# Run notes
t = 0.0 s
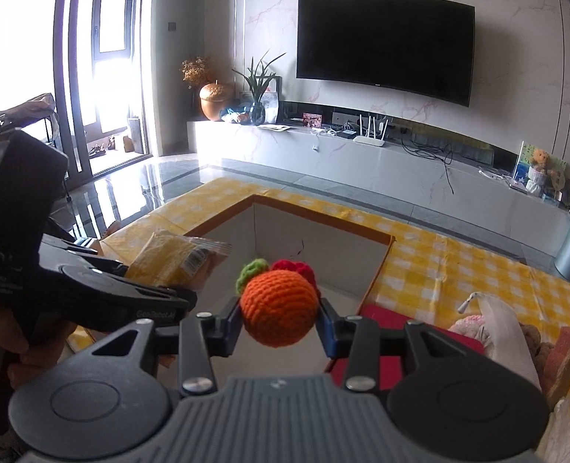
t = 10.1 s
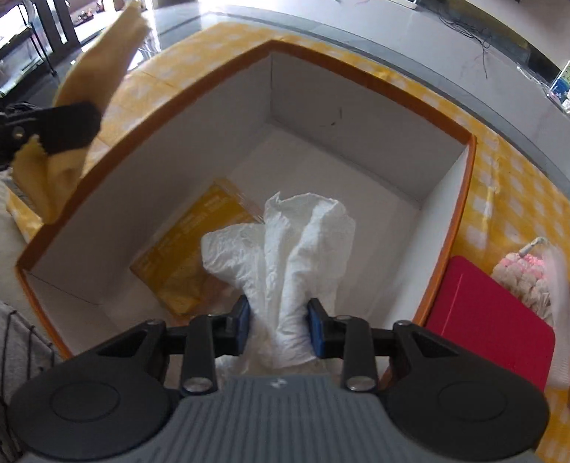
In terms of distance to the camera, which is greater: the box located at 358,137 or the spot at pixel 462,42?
the spot at pixel 462,42
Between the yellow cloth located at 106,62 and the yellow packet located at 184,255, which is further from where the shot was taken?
the yellow packet
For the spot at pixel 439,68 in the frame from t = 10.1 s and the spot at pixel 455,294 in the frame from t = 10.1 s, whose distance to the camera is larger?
the spot at pixel 439,68 in the frame from t = 10.1 s
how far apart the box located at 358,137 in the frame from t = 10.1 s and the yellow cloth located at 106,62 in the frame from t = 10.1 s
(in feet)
0.8 feet
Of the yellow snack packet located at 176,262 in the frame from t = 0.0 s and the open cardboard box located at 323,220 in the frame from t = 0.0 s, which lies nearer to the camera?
the yellow snack packet
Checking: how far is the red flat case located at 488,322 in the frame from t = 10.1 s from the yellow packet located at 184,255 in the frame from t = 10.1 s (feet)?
0.6 feet
